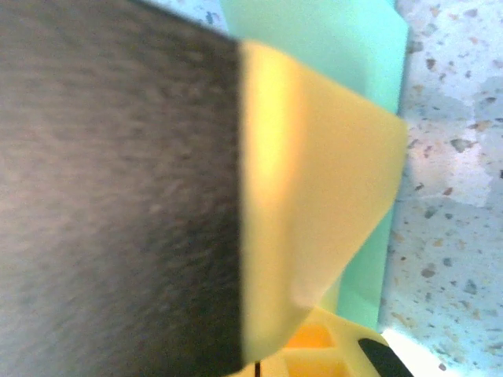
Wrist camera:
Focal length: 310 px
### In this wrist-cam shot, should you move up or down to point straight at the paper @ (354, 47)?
up

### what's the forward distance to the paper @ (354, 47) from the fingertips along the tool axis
2.2 centimeters

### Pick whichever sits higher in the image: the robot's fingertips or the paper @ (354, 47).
the paper @ (354, 47)

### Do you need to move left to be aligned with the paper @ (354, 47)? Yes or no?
no

